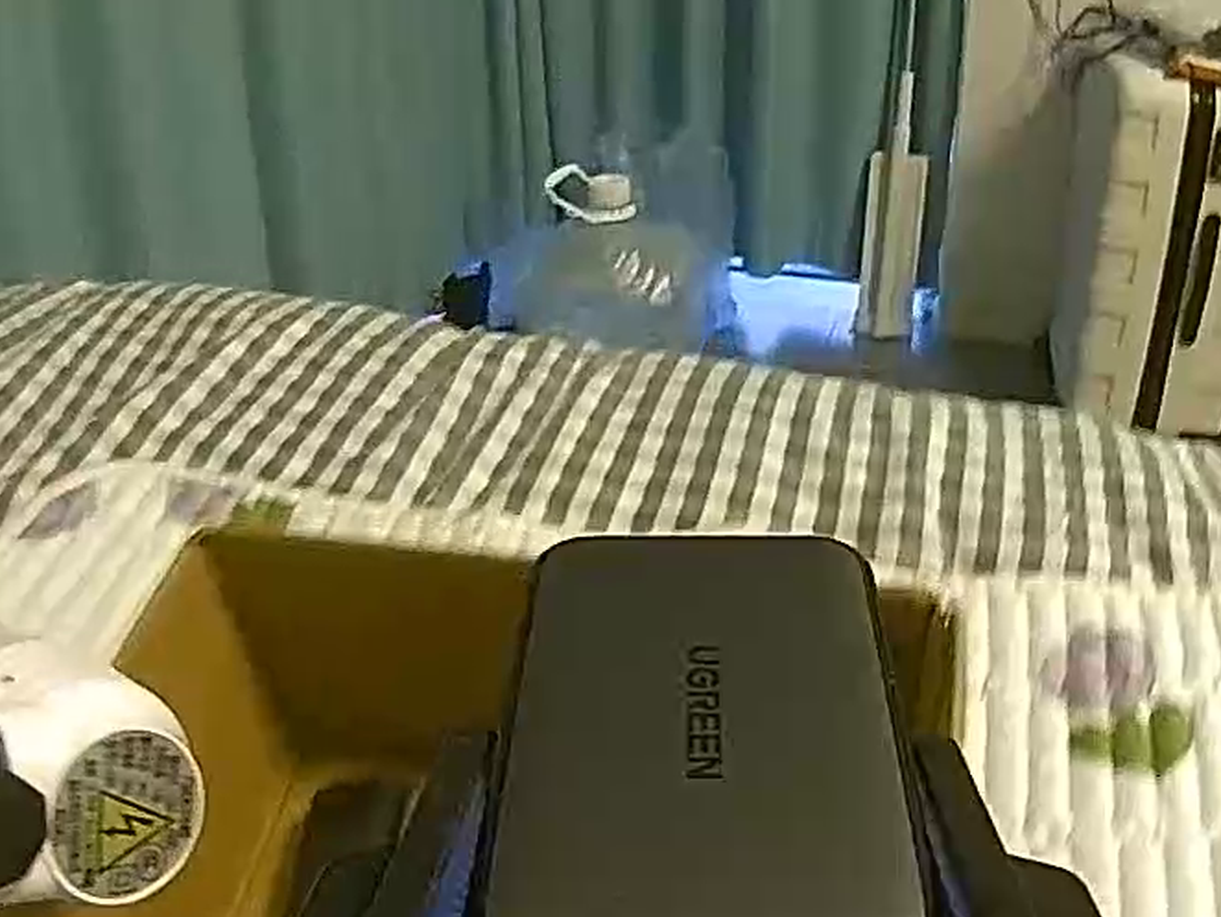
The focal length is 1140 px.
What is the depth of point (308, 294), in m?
1.67
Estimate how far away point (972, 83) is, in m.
1.95
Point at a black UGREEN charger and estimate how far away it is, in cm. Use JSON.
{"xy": [699, 879], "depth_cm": 9.6}
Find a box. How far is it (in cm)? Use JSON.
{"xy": [299, 661], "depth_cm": 34.6}
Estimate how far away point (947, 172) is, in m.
2.05
